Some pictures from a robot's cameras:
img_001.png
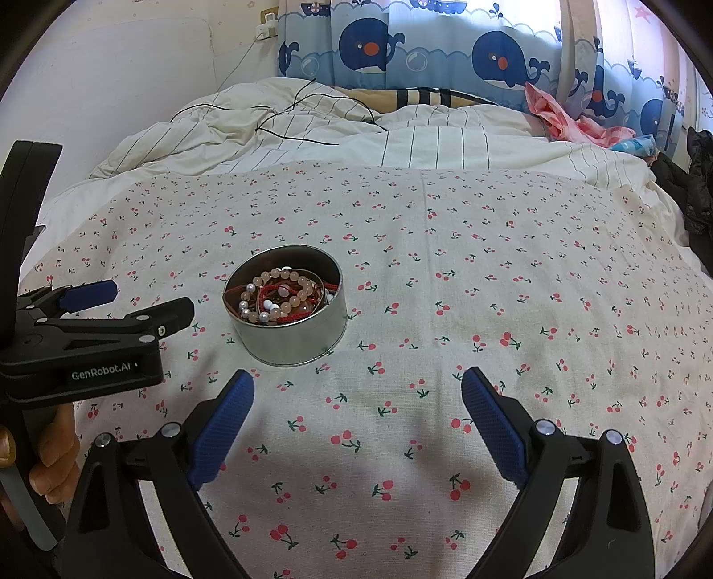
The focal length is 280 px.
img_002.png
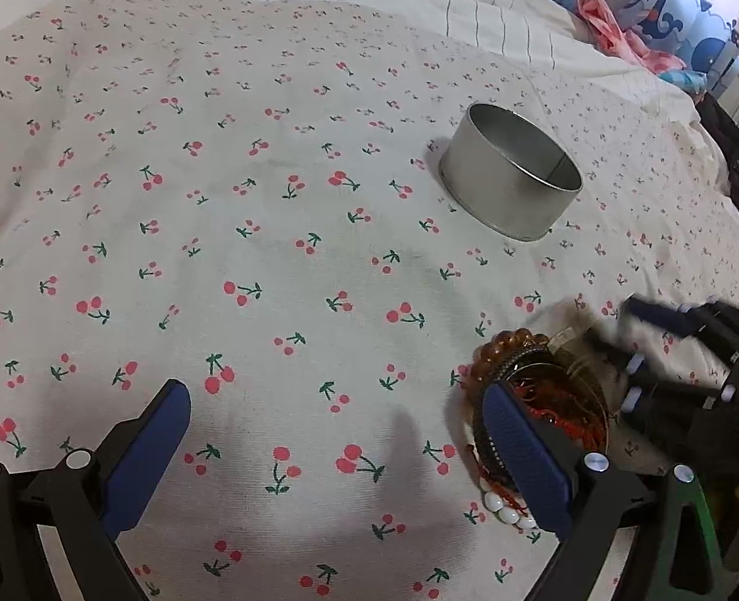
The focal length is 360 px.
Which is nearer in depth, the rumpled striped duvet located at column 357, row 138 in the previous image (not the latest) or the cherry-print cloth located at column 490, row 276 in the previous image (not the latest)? The cherry-print cloth.
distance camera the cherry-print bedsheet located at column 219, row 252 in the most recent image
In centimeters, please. 16.7 centimetres.
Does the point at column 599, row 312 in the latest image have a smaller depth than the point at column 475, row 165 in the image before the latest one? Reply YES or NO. YES.
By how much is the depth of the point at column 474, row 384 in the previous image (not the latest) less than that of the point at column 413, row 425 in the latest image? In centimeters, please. 5.2 centimetres.
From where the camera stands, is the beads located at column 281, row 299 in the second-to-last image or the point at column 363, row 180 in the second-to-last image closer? The beads located at column 281, row 299 in the second-to-last image.
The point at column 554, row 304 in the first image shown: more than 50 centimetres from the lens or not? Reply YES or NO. NO.
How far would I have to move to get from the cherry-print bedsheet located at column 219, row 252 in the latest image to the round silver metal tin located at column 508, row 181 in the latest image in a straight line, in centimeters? 17.0 centimetres.
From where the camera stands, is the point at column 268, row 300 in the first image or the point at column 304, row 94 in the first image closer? The point at column 268, row 300 in the first image.
